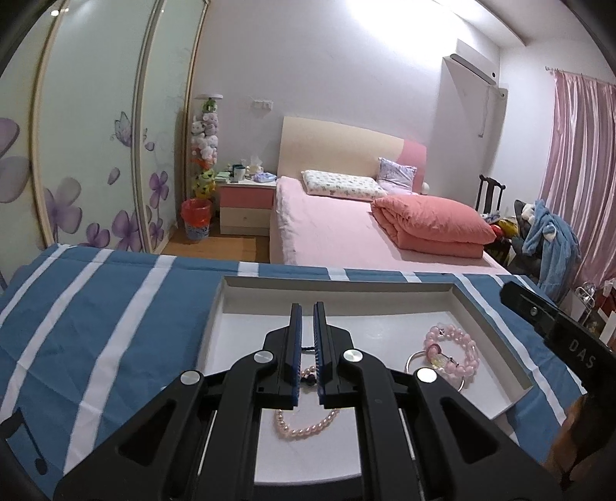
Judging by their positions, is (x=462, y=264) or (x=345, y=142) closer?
(x=462, y=264)

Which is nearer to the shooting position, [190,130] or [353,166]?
[190,130]

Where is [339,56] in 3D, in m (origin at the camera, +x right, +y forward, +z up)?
(0.294, 1.604, 1.755)

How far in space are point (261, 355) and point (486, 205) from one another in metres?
2.831

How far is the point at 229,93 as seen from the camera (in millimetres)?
1651

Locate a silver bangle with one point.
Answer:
(410,360)

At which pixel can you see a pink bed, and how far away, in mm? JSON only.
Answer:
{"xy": [347, 231], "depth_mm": 1254}

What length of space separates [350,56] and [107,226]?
2.285 meters

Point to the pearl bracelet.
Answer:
[305,432]

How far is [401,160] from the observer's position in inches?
82.01

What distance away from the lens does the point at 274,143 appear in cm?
194.4

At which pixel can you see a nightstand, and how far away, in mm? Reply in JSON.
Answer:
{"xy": [246, 208], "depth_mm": 1840}

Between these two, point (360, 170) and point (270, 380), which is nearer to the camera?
point (270, 380)

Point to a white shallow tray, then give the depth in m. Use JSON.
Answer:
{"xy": [347, 287], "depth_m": 0.278}

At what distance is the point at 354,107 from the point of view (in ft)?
6.125

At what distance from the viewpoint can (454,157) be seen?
2.196 meters

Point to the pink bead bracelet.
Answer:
(458,347)

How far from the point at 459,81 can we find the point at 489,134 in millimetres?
805

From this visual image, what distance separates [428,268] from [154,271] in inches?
43.76

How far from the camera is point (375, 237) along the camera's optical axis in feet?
4.076

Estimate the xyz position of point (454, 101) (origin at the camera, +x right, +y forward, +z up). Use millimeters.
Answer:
(1648, 1879, 1657)

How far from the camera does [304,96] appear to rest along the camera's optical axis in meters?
1.774

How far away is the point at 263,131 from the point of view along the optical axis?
1874mm
